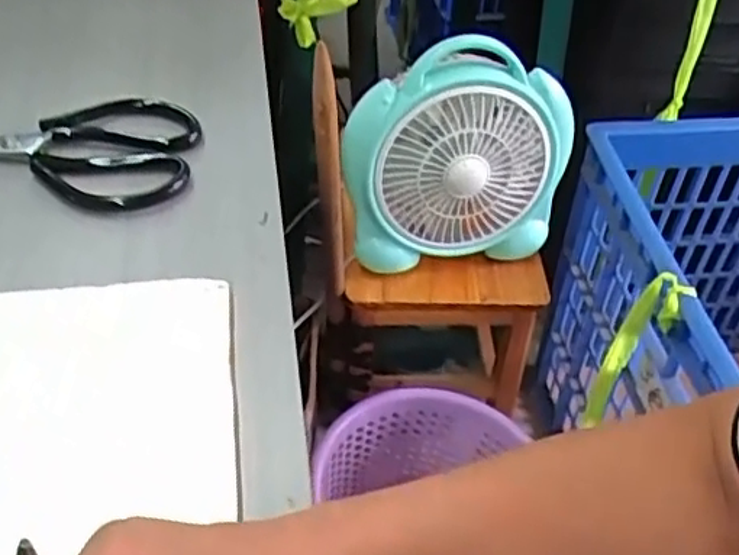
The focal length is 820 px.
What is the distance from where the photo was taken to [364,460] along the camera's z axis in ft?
3.123

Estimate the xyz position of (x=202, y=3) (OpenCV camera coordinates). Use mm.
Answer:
(-139, -228, 677)

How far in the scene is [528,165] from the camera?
859mm

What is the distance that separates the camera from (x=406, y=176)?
82.0 centimetres

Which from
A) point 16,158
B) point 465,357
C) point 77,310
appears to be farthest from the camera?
point 465,357

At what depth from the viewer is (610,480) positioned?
0.359m

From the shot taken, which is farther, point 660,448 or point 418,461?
point 418,461

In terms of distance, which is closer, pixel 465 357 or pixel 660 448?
pixel 660 448

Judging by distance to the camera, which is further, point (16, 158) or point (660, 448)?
point (16, 158)

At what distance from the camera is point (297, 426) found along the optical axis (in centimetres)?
39.9

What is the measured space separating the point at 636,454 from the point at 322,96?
430mm

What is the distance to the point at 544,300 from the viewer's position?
89.1 cm

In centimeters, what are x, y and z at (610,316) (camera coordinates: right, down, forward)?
(30.9, 5.0, 105.0)

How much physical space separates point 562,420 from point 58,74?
2.947ft

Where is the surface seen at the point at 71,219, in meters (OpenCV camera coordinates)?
(-0.184, -0.036, 0.503)

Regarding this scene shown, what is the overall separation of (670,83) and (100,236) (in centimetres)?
94.6

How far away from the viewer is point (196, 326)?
1.447ft

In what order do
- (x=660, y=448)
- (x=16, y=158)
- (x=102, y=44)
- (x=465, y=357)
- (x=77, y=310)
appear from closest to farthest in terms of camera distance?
(x=660, y=448) < (x=77, y=310) < (x=16, y=158) < (x=102, y=44) < (x=465, y=357)

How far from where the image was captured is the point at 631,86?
3.870ft

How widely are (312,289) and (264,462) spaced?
91.5 cm

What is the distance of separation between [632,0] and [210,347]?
86.4 centimetres

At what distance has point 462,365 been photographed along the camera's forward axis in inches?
51.55

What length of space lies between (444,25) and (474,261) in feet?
2.804
